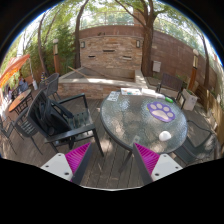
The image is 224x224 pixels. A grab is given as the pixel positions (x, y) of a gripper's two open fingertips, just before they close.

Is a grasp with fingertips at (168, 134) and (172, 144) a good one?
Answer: No

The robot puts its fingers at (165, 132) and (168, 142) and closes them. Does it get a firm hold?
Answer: Yes

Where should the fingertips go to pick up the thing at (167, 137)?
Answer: [[161, 131], [167, 142]]

